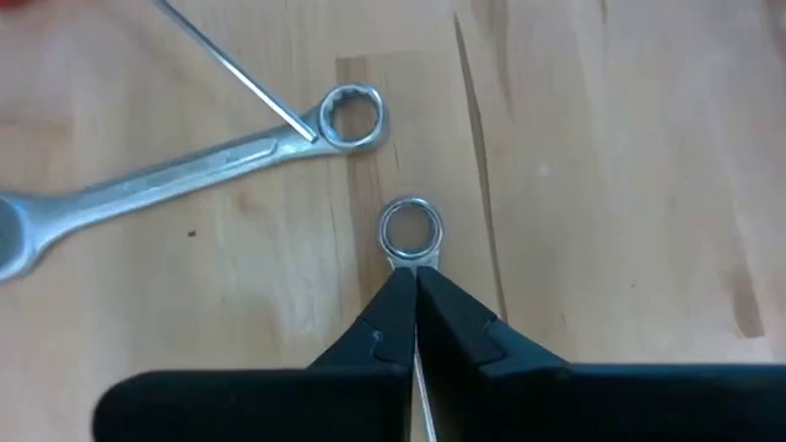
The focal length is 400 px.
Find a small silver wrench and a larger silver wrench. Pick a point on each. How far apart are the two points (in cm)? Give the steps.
Small silver wrench: pixel (430, 257), depth: about 12.7 cm
Larger silver wrench: pixel (39, 219), depth: about 12.1 cm
Offset in the image plane: about 12.0 cm
Depth offset = 12.7 - 12.1 = 0.6 cm
Total distance = sqrt(offset in the image plane^2 + depth offset^2) = sqrt(12.0^2 + 0.6^2) = 12.0 cm
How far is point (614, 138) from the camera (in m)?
0.139
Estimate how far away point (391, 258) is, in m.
0.126
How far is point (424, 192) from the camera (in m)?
0.133
